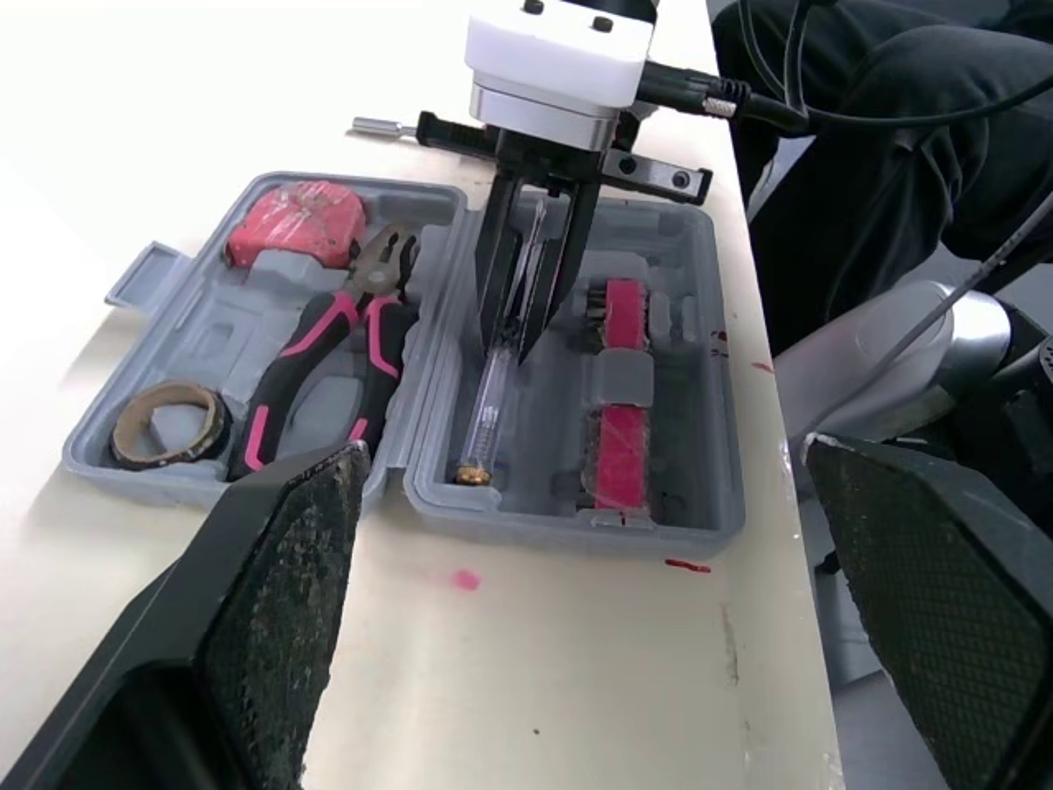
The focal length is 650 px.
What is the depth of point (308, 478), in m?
0.08
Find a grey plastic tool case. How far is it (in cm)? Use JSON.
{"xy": [221, 320], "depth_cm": 28.3}
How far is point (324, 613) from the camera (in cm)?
8.3
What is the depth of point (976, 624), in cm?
6.5
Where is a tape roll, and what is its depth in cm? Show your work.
Position in the image: (173, 394)
Edges: (111, 434), (230, 413)
Apparent span = sqrt((230 - 111)^2 + (434 - 413)^2) = 121 px
Physical span: about 4.3 cm
Distance = focal length * physical span / apparent span = 650 * 4.3 / 121 = 23.1 cm
